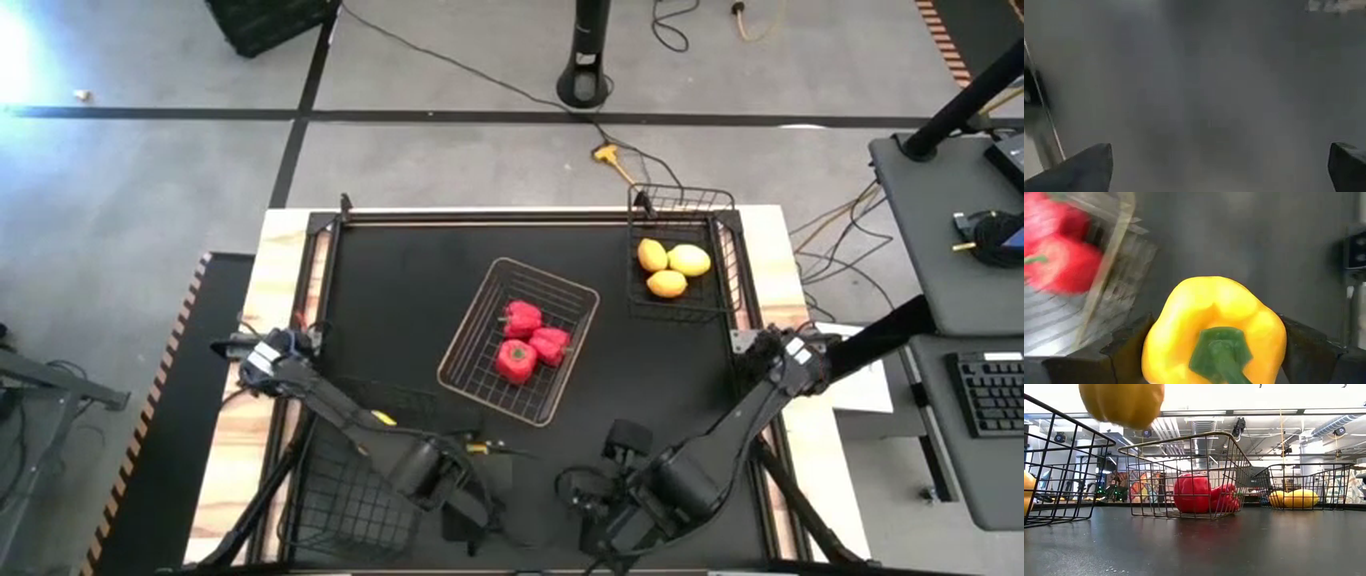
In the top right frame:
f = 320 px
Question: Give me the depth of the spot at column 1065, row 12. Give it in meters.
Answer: 0.308m.

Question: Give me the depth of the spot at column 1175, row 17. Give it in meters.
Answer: 0.307m.

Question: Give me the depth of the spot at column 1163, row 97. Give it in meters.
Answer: 0.300m.

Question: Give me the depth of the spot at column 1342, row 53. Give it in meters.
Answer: 0.302m.

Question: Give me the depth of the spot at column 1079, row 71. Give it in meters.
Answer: 0.302m.

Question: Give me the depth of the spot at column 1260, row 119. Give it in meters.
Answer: 0.297m.

